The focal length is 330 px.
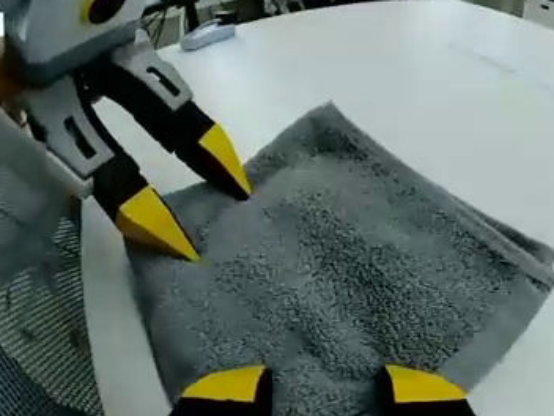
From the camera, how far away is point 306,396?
105 millimetres

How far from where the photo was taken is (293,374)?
0.113 meters

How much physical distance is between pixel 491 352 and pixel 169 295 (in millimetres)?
147

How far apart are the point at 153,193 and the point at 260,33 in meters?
0.580

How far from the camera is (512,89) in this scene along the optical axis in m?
0.324

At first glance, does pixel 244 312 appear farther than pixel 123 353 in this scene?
No

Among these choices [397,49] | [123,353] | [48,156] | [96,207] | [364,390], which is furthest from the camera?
[397,49]

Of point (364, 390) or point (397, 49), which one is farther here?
point (397, 49)

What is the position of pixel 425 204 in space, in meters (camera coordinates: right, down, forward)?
(0.074, -0.002, 0.155)

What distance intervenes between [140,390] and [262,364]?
77mm

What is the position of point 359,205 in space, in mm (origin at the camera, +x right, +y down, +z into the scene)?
(42, -1, 166)

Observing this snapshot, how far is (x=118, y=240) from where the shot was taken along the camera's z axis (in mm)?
229

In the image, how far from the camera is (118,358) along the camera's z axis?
6.21 inches

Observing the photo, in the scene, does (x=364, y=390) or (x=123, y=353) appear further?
(x=123, y=353)

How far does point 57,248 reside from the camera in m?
0.221

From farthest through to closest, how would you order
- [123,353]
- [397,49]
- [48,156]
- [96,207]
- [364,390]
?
[397,49]
[96,207]
[123,353]
[48,156]
[364,390]

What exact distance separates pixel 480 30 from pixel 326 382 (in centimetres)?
76.4

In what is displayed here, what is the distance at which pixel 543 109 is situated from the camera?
0.928ft

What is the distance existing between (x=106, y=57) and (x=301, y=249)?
156 millimetres

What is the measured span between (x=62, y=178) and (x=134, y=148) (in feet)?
0.657

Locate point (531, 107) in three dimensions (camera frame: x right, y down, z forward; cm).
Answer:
(28.6, -12.0, 28.7)

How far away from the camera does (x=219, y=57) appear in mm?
529

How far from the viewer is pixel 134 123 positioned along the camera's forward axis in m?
0.383
